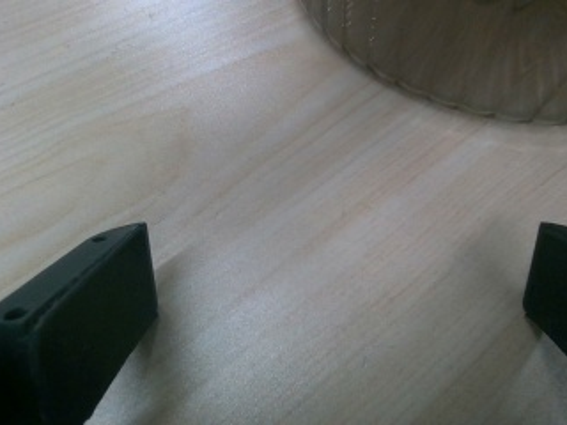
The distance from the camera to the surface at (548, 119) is 12.1 cm.
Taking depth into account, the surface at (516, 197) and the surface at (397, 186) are 3.6 cm apart.
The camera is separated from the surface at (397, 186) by 11.6 cm.
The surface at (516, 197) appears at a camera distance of 11.2 cm.
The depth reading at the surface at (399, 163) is 12.0 cm.
